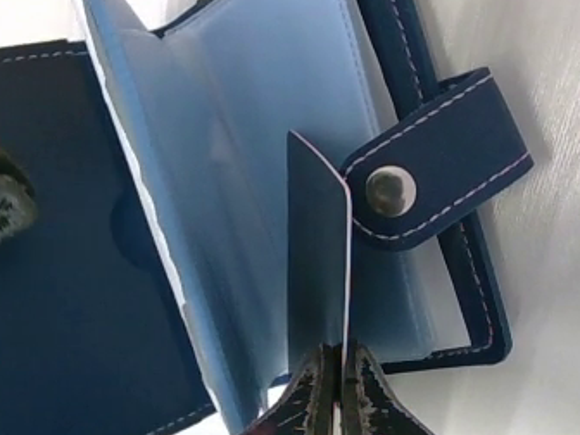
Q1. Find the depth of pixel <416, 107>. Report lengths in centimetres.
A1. Roughly 14.2 cm from the viewpoint.

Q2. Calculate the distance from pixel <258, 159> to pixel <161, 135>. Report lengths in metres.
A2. Estimated: 0.035 m.

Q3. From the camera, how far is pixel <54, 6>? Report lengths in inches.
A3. That's 8.7 in.

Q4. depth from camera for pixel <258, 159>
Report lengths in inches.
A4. Close to 6.5 in.

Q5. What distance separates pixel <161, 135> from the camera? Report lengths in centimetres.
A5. Pixel <161, 135> sits about 13.3 cm away.

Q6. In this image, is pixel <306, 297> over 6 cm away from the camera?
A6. yes

